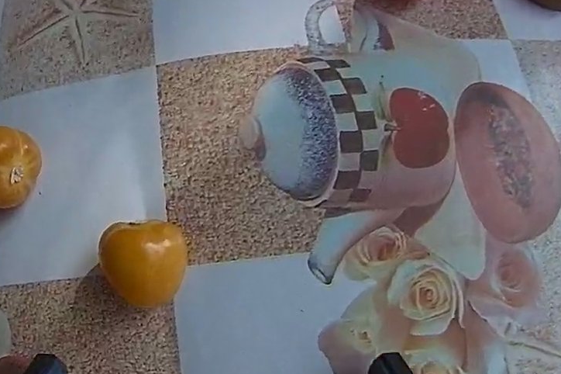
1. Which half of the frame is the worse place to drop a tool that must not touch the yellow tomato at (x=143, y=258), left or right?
left
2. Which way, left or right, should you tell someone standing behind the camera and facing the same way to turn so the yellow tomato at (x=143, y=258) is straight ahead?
left
